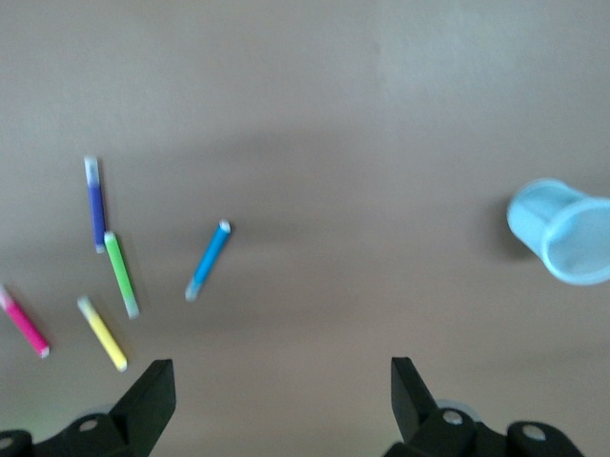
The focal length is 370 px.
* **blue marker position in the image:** 207,259
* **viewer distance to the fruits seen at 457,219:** not found
